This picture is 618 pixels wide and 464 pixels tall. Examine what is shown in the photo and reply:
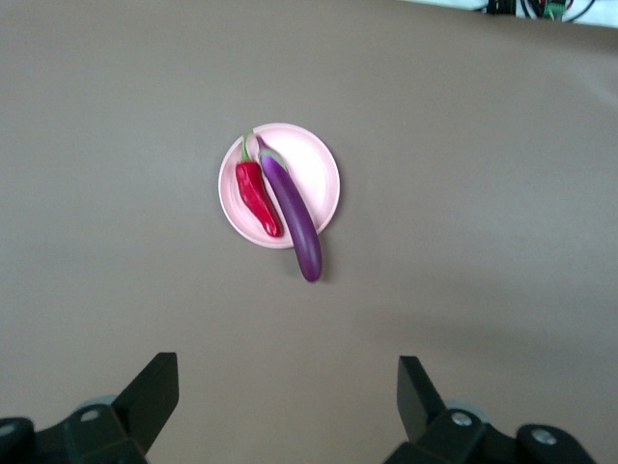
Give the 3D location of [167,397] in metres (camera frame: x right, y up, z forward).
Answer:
(-0.055, -0.061, 0.141)

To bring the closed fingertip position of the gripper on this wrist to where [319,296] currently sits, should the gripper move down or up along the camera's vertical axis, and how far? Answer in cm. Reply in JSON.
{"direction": "down", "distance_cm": 3.9}

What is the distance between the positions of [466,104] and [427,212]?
0.184 m

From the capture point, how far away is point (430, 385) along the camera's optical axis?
125mm

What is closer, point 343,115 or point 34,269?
point 343,115

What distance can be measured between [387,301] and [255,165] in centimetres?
31.1

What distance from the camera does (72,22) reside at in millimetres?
651

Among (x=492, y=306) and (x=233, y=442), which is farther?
(x=233, y=442)

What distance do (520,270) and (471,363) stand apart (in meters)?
0.174

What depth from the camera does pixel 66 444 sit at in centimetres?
9.5

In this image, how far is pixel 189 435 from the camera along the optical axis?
0.663 m

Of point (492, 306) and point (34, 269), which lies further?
point (34, 269)

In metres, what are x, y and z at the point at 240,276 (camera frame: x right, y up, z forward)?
(-0.122, -0.070, 0.645)

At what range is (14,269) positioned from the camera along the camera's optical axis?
0.678 m

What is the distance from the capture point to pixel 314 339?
637 mm

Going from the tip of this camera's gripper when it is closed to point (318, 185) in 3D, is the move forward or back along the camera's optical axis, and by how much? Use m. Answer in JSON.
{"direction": "forward", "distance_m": 0.456}

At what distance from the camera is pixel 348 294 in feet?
2.067

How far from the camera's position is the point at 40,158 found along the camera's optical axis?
0.665 m

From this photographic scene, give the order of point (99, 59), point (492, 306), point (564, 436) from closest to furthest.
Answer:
1. point (564, 436)
2. point (492, 306)
3. point (99, 59)

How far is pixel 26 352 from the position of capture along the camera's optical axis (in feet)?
2.239

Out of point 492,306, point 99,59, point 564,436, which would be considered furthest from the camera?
point 99,59

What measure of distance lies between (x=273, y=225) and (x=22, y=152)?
482 millimetres

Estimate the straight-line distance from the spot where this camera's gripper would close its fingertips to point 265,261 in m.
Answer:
0.481

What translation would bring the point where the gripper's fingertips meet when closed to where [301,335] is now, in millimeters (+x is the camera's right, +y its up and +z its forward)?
(-7, -108, 475)

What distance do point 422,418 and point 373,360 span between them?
1.774 ft

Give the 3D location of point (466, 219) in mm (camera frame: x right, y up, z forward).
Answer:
(253, 27, 609)

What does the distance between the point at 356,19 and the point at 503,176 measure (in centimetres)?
35.1
